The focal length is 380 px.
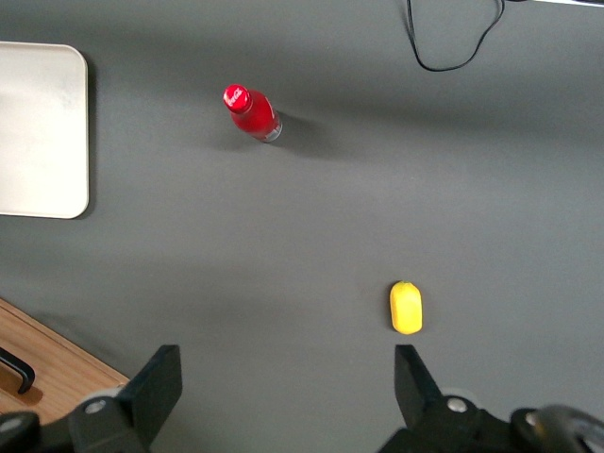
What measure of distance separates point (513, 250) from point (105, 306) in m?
0.649

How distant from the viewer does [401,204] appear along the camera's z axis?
1.882 ft

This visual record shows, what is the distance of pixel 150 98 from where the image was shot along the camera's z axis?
0.562 m

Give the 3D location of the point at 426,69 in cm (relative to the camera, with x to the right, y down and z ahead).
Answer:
(17.2, -22.5, 54.8)

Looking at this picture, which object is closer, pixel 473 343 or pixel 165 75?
pixel 165 75

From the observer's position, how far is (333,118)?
0.559 meters

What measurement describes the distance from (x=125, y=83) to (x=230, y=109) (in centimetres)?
24.3

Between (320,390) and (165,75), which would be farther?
(320,390)

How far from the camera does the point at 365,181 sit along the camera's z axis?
0.570 meters

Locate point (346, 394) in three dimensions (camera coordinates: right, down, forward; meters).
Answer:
(0.064, 0.281, 0.619)

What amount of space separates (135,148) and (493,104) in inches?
21.17

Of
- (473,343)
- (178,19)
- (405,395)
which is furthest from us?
(473,343)

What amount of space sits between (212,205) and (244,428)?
379 mm

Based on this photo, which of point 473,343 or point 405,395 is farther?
point 473,343

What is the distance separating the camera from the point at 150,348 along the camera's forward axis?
64.9 cm

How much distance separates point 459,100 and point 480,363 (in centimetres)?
41.5

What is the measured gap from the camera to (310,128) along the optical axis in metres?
0.562

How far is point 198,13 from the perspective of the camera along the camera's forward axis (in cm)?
54.3

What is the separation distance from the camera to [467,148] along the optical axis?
0.562 meters

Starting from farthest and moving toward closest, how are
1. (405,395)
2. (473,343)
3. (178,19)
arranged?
(473,343) > (178,19) > (405,395)

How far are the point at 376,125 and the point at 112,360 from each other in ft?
1.849

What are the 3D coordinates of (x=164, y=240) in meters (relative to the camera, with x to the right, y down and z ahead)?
(-0.224, 0.026, 0.588)

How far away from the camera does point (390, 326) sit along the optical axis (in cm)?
60.1
